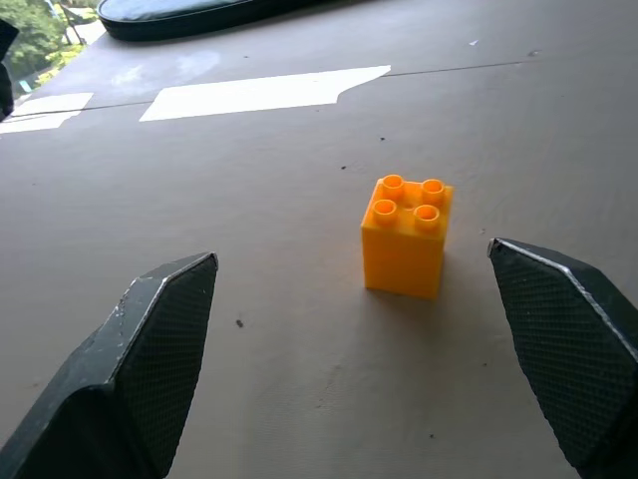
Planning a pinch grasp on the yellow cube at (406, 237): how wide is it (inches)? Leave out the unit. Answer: 1.1
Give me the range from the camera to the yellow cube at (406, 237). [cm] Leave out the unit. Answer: 13.6
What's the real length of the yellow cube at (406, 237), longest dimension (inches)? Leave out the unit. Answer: 1.7
